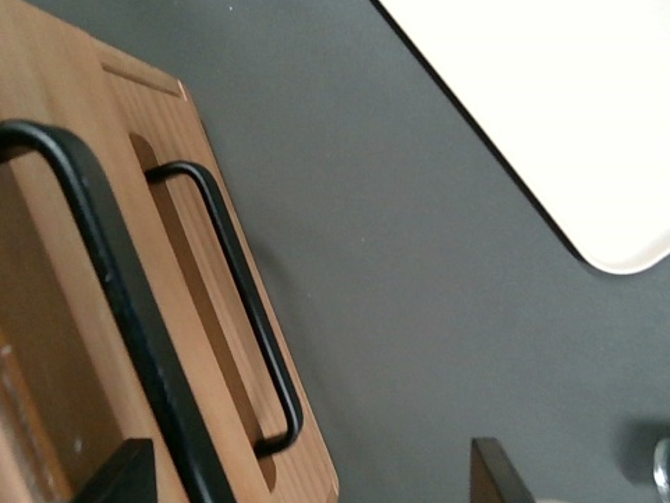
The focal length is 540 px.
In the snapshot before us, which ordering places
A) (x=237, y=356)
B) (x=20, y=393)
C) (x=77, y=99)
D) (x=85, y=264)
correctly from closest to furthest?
(x=20, y=393)
(x=85, y=264)
(x=77, y=99)
(x=237, y=356)

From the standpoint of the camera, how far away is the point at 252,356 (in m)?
0.331

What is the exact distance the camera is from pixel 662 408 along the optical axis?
1.290 ft

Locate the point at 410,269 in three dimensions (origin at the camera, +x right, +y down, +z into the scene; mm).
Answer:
(57, 14, 406)

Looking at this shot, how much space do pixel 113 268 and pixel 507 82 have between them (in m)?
0.317

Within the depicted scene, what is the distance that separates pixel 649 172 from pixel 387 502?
0.321 metres

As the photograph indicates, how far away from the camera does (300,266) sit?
0.418 metres

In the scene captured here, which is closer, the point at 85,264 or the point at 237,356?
the point at 85,264

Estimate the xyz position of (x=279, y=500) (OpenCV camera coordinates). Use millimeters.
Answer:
(-32, 144, 306)

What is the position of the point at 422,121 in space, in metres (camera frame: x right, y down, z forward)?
(0.064, -0.094, 0.391)

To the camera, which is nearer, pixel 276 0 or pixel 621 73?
pixel 621 73

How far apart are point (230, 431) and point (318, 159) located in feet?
0.719

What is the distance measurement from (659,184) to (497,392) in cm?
19.0

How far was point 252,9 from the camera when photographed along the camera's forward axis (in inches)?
15.64

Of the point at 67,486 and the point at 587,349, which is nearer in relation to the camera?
the point at 67,486

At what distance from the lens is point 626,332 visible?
390mm

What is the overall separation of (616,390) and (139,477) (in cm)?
37.5

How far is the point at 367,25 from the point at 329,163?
4.00 inches

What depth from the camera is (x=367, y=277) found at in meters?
0.412

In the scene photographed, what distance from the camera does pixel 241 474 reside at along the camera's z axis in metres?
0.254

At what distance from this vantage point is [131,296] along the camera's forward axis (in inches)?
6.00

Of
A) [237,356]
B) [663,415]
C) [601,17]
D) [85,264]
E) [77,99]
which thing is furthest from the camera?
[663,415]

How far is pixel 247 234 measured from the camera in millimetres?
419
